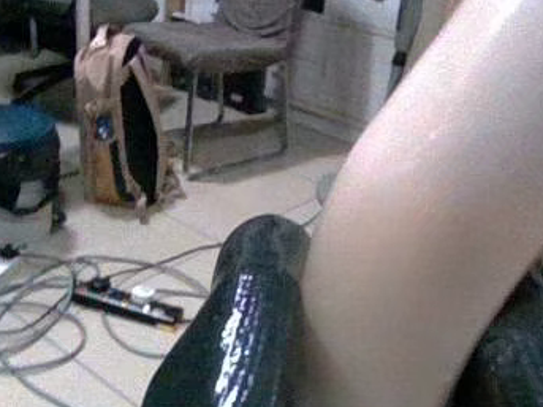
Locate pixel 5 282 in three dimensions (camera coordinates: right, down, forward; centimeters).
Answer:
(-52.9, 15.8, 131.4)

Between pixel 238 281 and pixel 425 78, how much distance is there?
0.095 ft

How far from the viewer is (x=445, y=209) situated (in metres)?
0.061

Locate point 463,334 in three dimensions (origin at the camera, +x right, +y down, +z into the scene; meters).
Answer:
(0.020, 0.014, 0.065)

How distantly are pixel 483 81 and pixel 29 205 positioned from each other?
1.417 meters

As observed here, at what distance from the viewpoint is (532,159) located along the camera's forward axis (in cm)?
5.8

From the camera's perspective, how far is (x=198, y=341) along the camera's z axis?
0.062m

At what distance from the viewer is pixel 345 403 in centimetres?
6.9

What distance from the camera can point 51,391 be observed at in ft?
3.558

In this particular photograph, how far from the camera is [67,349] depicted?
117.4cm

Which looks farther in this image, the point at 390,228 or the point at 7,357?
the point at 7,357

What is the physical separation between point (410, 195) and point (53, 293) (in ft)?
4.366

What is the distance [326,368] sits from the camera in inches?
2.71

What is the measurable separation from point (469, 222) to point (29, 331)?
4.100 ft

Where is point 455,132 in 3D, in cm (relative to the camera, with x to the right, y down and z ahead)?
(1.7, -0.7, 6.0)

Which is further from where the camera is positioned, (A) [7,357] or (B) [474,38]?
(A) [7,357]

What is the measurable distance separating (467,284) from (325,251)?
15mm

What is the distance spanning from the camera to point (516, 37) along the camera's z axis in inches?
2.28

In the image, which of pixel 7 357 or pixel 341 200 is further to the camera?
pixel 7 357

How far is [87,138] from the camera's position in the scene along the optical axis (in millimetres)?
1566
